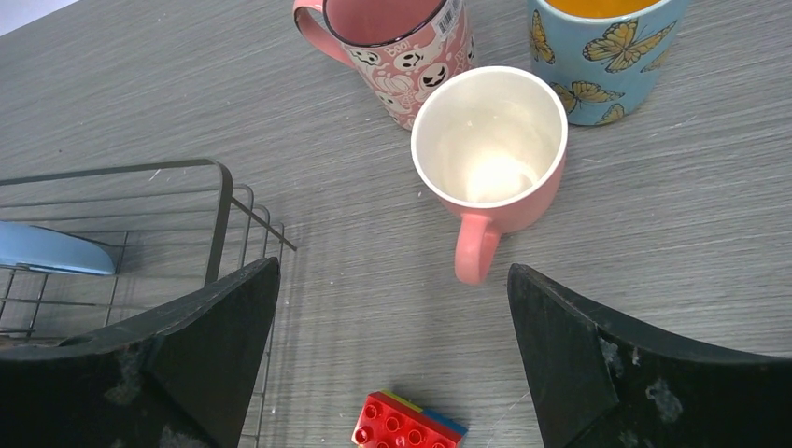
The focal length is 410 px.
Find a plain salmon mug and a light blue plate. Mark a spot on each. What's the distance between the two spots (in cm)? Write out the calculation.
Plain salmon mug: at (487, 144), depth: about 28.7 cm
Light blue plate: at (39, 249), depth: about 30.1 cm
Gap across the image: about 34.3 cm
Depth gap = 30.1 - 28.7 = 1.4 cm
Distance = sqrt(gap across the image^2 + depth gap^2) = sqrt(34.3^2 + 1.4^2) = 34.3 cm
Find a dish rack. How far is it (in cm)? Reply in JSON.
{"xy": [176, 221], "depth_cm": 41.5}
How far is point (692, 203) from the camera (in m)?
0.262
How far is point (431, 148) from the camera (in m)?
0.244
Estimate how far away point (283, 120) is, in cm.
40.2
